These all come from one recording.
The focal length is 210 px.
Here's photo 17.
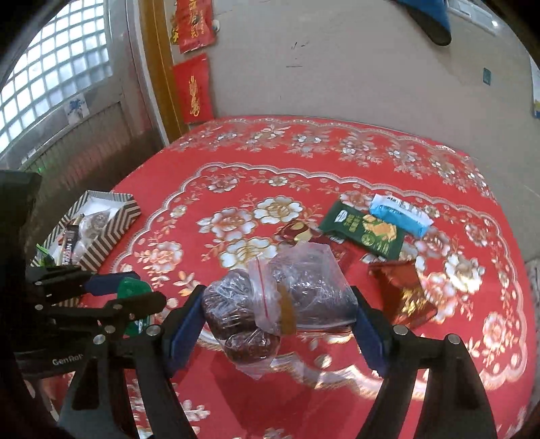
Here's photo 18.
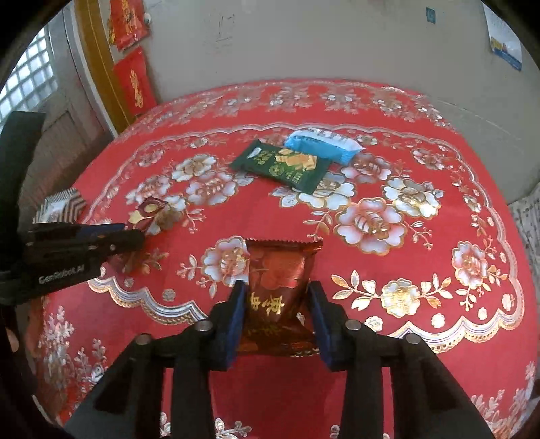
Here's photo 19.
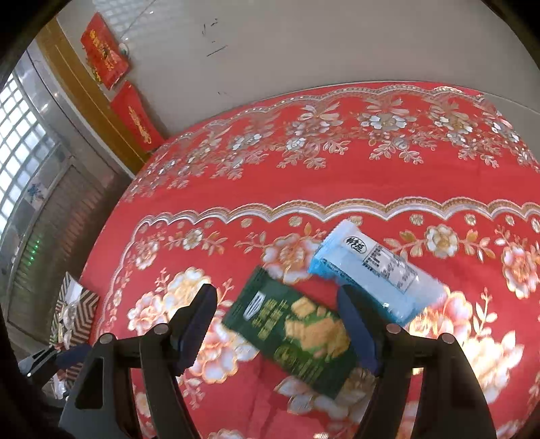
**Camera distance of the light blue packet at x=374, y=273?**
10.9 centimeters

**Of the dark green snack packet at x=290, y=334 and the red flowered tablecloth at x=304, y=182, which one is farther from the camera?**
the red flowered tablecloth

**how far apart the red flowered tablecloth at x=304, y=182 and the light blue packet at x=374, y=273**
12.1 centimeters

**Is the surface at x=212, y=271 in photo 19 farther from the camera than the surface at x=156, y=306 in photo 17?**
yep

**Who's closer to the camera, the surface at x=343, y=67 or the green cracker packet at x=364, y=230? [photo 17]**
the green cracker packet at x=364, y=230

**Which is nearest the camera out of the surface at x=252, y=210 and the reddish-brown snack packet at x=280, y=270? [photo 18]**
the reddish-brown snack packet at x=280, y=270

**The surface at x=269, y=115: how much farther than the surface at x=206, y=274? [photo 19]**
14.2 centimeters

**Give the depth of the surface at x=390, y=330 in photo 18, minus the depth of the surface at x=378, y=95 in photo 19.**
-14.3 centimeters

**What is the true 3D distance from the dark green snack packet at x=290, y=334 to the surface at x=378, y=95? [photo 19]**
35.1 centimeters

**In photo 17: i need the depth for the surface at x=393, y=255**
19.5 centimeters

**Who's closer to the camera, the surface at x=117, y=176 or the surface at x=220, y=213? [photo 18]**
the surface at x=220, y=213

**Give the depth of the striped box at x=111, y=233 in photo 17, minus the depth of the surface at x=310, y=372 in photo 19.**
13.4 centimeters

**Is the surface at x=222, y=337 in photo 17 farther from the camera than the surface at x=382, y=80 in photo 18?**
nope

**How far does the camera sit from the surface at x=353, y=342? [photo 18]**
6.5 centimeters

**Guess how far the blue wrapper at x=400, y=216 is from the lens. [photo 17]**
21.2 centimeters

